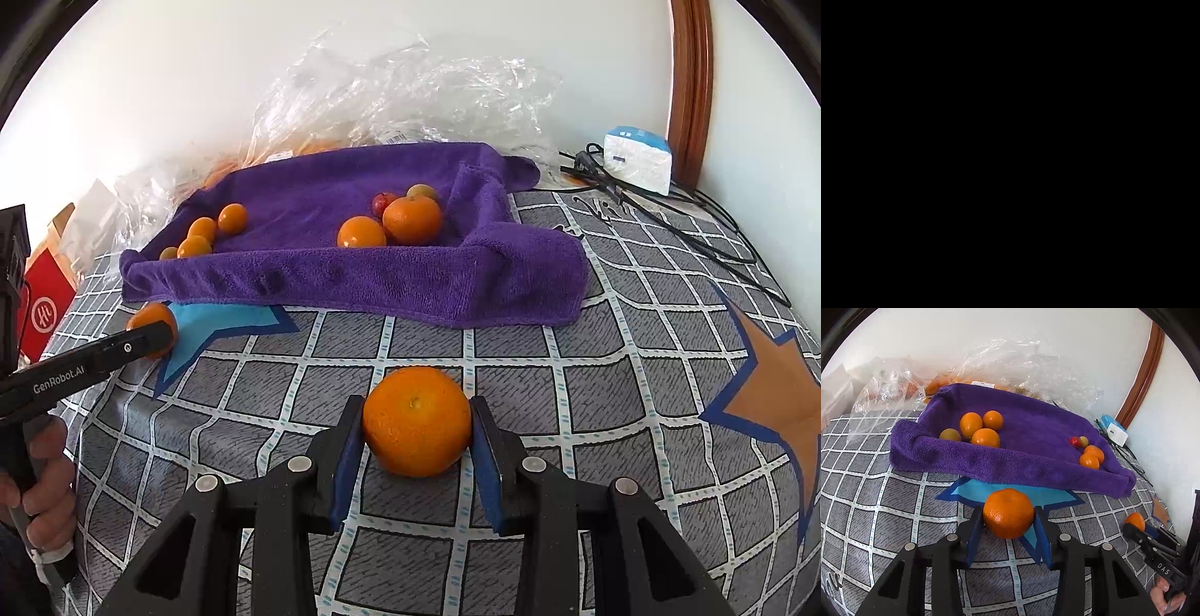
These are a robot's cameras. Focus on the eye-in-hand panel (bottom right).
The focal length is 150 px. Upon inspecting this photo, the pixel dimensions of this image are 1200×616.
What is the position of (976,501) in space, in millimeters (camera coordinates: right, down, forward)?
(-30, 29, 137)

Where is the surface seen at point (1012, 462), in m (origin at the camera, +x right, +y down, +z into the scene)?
(0.005, -0.010, 0.144)

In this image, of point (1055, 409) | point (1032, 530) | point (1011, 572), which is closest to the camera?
point (1011, 572)

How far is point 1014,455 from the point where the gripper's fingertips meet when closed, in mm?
53

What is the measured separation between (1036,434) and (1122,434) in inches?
15.00

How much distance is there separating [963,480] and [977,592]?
10.8 centimetres

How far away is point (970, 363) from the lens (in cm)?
28.3

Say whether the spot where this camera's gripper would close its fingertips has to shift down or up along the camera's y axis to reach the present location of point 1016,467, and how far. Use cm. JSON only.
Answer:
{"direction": "up", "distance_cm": 4.0}

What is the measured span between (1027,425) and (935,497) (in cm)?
20.1

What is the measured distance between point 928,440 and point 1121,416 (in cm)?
75.3

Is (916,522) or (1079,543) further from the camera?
(916,522)

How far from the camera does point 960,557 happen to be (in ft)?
0.21

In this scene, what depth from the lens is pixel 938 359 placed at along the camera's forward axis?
0.28 meters

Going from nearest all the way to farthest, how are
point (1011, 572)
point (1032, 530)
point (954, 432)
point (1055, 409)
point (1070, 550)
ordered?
point (1070, 550) → point (1011, 572) → point (1032, 530) → point (954, 432) → point (1055, 409)

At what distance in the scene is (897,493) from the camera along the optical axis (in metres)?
0.11

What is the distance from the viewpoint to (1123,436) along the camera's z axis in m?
0.38

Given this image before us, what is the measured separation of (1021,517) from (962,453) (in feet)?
0.26

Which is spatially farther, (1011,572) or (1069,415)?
(1069,415)

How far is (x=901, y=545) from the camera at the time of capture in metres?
0.08

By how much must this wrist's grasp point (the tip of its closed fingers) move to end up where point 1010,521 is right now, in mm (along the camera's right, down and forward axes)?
(2, -1, -35)

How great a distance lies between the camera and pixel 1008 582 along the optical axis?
0.299 ft

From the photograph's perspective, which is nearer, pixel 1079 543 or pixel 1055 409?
pixel 1079 543

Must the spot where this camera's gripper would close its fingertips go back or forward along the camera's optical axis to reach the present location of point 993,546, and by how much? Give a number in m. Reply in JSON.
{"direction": "back", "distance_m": 0.019}

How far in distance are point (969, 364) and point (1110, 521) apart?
1.426 ft

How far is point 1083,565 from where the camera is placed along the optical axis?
51 millimetres

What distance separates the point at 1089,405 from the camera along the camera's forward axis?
15.25 inches

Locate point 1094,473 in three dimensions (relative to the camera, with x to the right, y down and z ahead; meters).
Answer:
(0.114, 0.001, 0.169)
